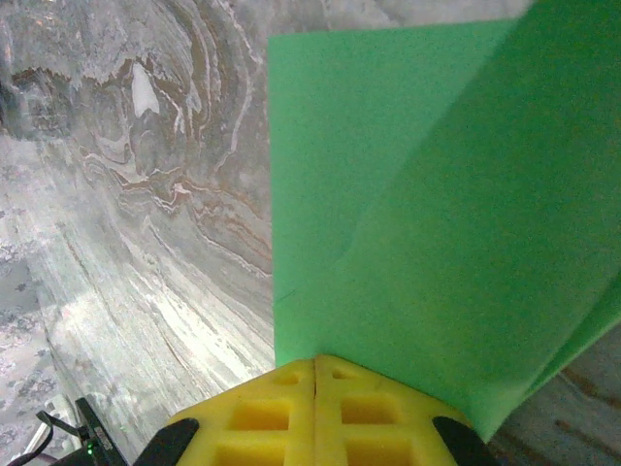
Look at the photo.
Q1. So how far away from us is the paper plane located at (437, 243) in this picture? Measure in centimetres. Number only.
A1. 6.1

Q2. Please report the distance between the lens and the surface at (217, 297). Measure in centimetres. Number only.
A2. 12.8

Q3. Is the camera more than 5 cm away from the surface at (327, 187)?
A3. Yes.

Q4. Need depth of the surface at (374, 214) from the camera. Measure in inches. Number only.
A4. 2.7

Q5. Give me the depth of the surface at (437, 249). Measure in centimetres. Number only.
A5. 6.2

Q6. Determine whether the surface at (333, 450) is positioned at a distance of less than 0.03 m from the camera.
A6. No.

